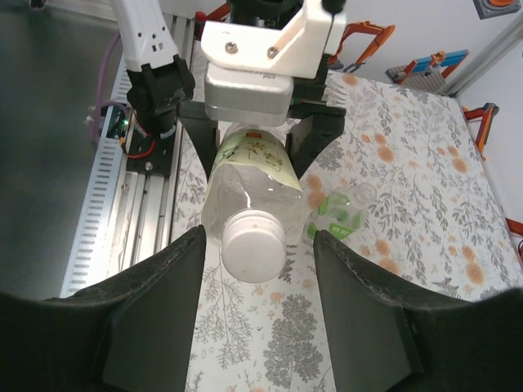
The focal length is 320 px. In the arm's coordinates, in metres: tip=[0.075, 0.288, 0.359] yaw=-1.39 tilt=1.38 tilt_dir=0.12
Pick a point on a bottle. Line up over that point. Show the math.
Bottle: pixel (247, 163)
Where the gripper would land: (259, 236)
Offset right in the picture ≈ -0.005 m
Offset up in the picture ≈ 0.047 m
Picture right, in the arm's axes = (cos(yaw), sin(yaw)) = (cos(-1.39), sin(-1.39)) = (0.180, -0.984)
Picture up, in the arm's axes = (-sin(yaw), cos(yaw)) = (0.984, 0.180)
Move = offset right × picture right + offset up × picture up = -0.005 × (0.180, -0.984) + 0.047 × (0.984, 0.180) = (0.045, 0.013) m
Goal = tip + move = (0.075, 0.288) + (0.045, 0.013) = (0.120, 0.301) m
Length of the move = √(0.045² + 0.013²) = 0.047 m
Lined up already (within 0.02 m)? 0.047 ≥ 0.02, so no
